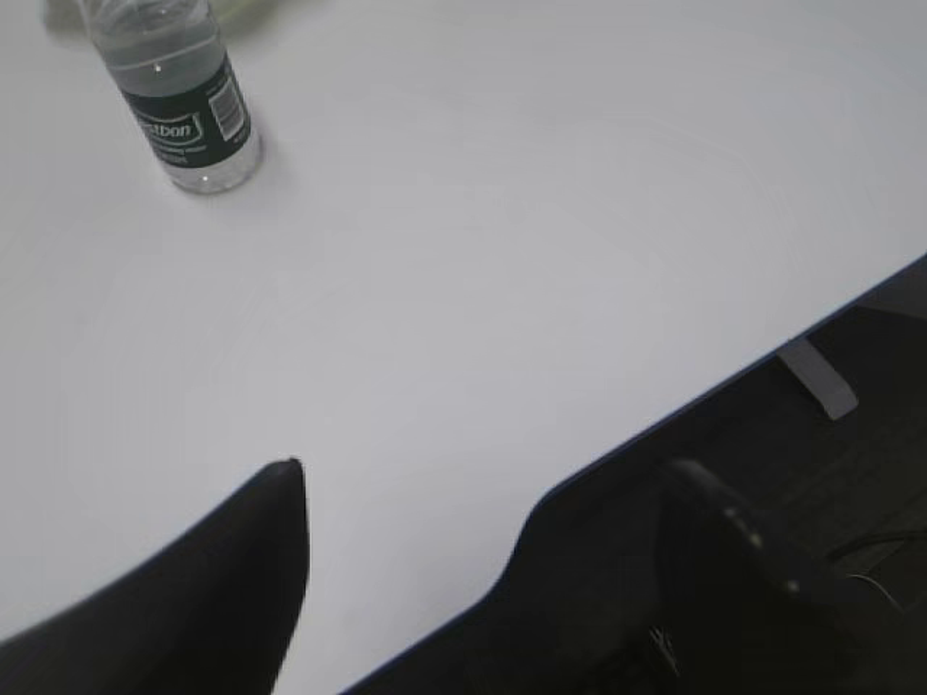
forward gap from fingertips along the gripper's axis to the bottle	27 cm
the bottle L-R distance from jaws	Left 15 cm
EE vertical move in image to aim at the bottle	Up
